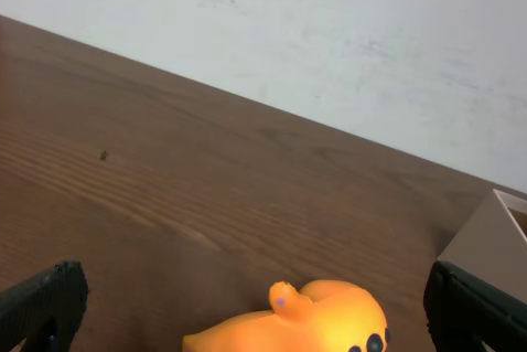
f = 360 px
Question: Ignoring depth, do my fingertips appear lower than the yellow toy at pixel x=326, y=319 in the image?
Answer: no

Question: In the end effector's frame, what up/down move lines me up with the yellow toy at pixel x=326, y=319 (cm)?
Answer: 10.8 centimetres down

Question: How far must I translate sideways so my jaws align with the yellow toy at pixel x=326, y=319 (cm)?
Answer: 4.6 centimetres to the right

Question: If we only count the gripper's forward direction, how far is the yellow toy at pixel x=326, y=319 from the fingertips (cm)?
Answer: 7.5 centimetres

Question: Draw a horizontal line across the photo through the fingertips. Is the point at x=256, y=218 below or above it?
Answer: above

